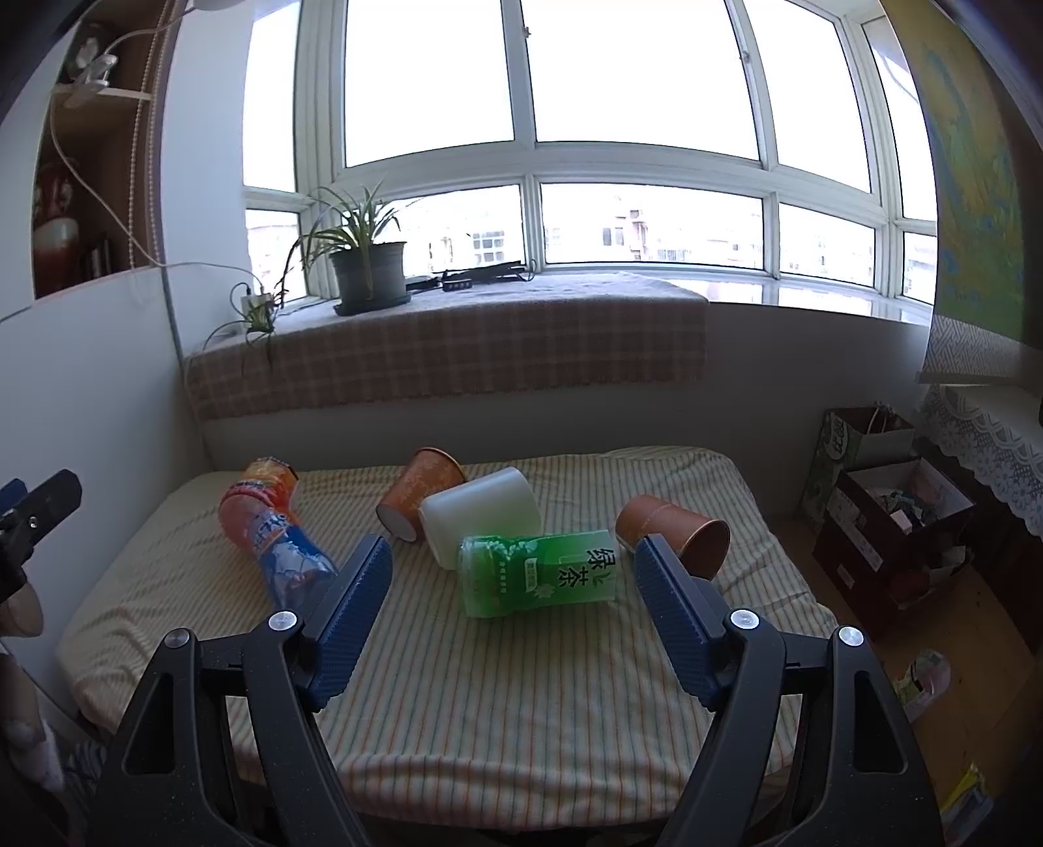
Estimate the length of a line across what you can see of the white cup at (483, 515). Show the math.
True size: about 10.1 cm
Opposite edges: (426, 539), (533, 495)
Size in the image = sqrt((533 - 426)^2 + (539 - 495)^2) = 116 px
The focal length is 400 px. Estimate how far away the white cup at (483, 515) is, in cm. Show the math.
Distance from the camera = focal length * true size / size in the image = 400 * 10.1 / 116 = 34.8 cm
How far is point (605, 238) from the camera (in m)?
1.210
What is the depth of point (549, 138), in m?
1.071
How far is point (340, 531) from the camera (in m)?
0.412
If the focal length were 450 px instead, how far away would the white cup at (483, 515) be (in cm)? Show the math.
Distance from the camera = focal length * true size / size in the image = 450 * 10.1 / 116 = 39.2 cm
